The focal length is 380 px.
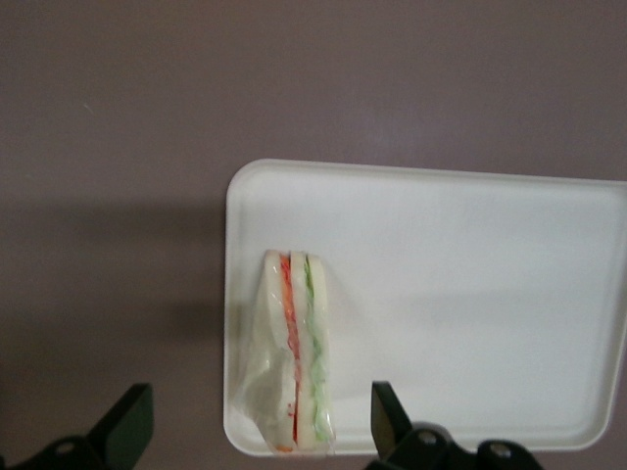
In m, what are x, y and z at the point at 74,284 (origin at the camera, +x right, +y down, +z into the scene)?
(-0.202, 0.037, 0.316)

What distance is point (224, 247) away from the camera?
32.3 cm

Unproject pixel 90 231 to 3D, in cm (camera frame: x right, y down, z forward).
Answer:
(-18.6, -0.7, 31.1)

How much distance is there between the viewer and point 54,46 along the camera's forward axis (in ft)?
0.953

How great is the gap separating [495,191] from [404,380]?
0.192 metres

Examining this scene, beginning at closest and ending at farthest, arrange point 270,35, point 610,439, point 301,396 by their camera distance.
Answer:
point 270,35 < point 301,396 < point 610,439

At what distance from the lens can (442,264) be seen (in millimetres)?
342

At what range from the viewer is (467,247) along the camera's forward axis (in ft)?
1.122

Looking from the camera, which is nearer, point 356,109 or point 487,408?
point 356,109

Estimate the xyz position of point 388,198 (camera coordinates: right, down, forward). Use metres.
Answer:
(0.062, -0.036, 0.329)

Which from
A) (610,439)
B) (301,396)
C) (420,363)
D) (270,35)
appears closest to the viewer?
(270,35)

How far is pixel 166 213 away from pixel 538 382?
381 mm

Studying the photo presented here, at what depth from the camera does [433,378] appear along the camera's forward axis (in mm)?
356

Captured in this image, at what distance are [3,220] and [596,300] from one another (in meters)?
0.528

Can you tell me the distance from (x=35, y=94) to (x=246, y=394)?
29.7 cm

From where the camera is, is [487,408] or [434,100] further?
[487,408]

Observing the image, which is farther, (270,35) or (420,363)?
(420,363)

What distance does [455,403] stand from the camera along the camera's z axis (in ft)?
1.188

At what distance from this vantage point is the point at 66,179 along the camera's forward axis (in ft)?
0.997

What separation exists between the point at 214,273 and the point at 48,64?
0.206 m

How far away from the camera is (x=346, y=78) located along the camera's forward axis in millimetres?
313

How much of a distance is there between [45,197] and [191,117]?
0.439ft

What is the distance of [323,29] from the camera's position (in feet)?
1.005
